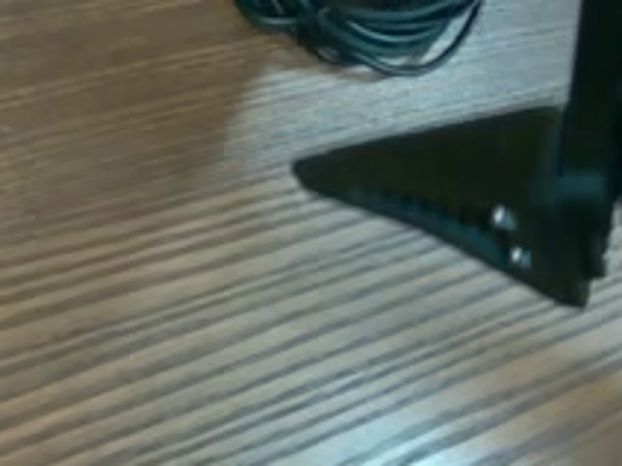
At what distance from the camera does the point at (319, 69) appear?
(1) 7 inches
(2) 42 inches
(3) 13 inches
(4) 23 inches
3
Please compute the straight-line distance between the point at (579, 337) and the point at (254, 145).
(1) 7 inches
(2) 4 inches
1
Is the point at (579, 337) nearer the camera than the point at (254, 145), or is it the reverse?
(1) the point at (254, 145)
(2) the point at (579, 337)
1
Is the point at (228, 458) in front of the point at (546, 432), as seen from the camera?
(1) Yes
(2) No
1
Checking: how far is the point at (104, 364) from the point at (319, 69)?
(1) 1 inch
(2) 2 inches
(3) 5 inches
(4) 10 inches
3
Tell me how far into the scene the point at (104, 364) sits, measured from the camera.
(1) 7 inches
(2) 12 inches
2
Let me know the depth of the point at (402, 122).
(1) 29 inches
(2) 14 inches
2
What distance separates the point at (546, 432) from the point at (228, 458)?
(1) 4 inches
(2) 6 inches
2
